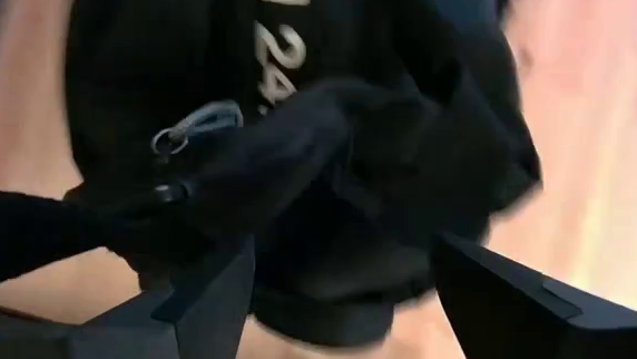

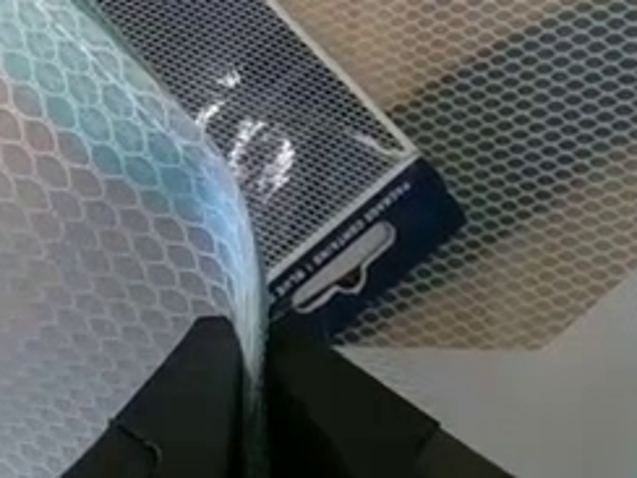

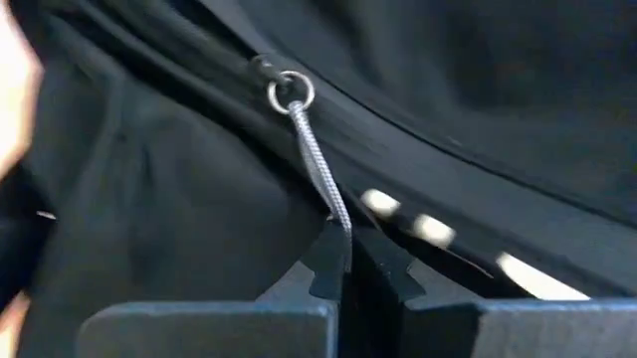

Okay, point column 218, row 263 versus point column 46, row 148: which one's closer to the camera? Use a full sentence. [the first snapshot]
Of point column 218, row 263 and point column 46, row 148, nearest the camera position is point column 218, row 263.
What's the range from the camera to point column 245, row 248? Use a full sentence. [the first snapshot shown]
The camera is separated from point column 245, row 248 by 9.3cm.
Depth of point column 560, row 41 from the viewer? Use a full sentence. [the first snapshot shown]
Point column 560, row 41 sits 35.7cm from the camera.
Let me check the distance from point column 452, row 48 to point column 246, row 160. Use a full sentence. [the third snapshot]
The real-world distance between point column 452, row 48 and point column 246, row 160 is approximately 10.4cm.
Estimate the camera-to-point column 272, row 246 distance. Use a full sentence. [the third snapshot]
Seen from the camera, point column 272, row 246 lies at a depth of 13.6cm.
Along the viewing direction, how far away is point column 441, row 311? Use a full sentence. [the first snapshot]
The estimated depth of point column 441, row 311 from the camera is 34.0cm.
